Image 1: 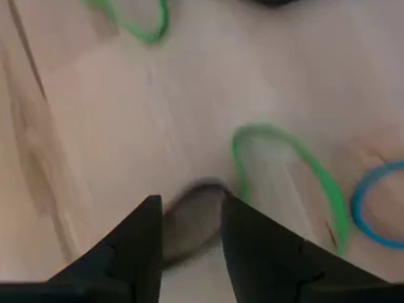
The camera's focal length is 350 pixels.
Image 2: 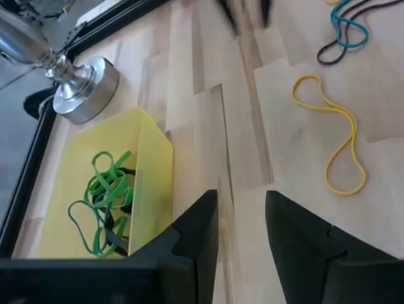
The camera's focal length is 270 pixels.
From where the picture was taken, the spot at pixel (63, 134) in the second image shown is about 50 cm away.
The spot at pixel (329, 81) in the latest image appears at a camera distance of 27 cm.
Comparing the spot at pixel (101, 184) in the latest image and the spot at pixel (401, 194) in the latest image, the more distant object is the spot at pixel (101, 184) in the latest image.
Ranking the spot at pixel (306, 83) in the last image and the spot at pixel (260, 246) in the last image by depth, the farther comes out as the spot at pixel (306, 83) in the last image.
